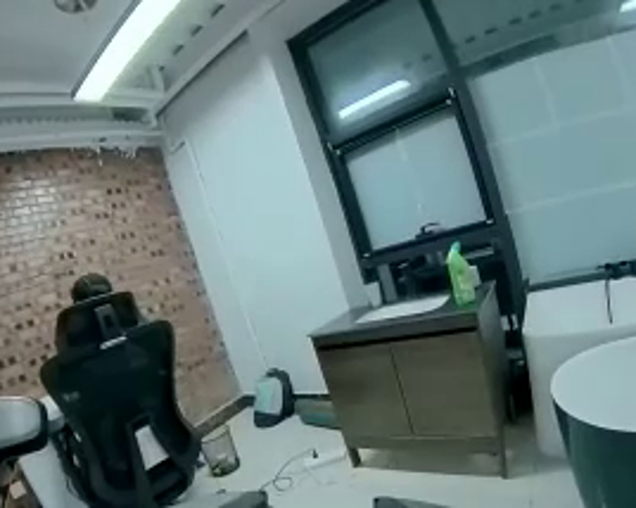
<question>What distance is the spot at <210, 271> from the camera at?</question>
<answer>290.7 cm</answer>
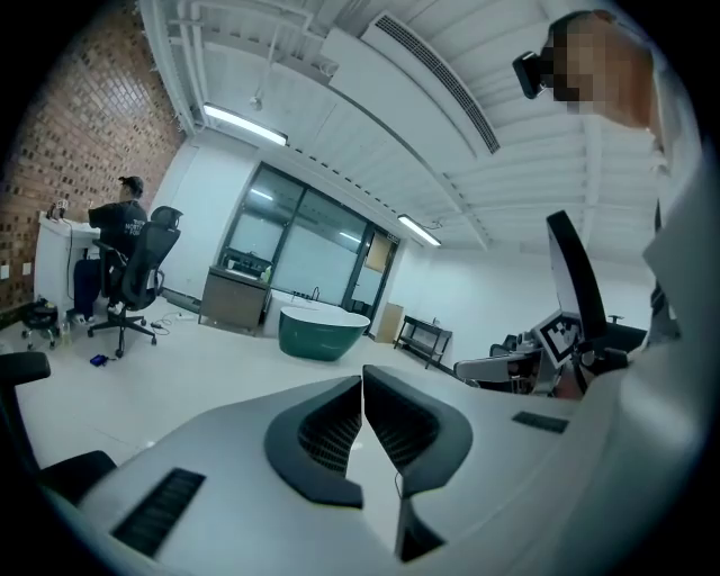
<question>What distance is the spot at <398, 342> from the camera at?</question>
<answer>388.8 cm</answer>
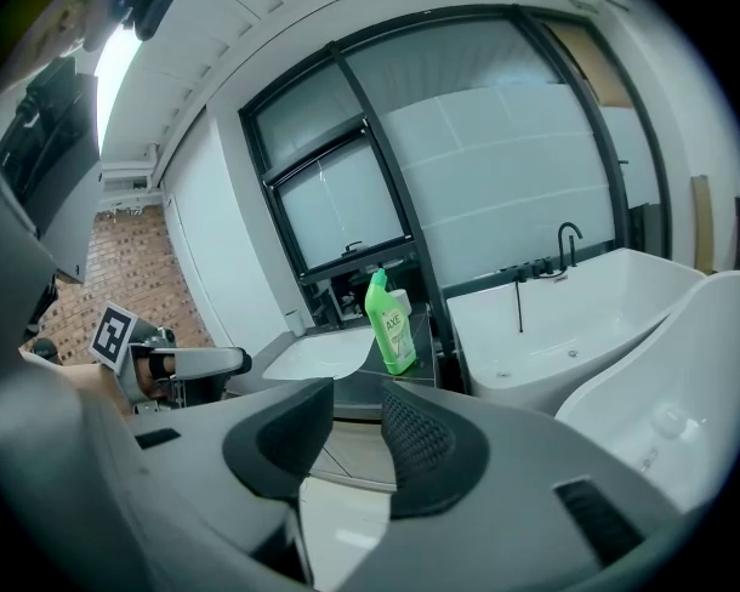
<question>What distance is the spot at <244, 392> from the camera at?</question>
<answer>50.2 cm</answer>
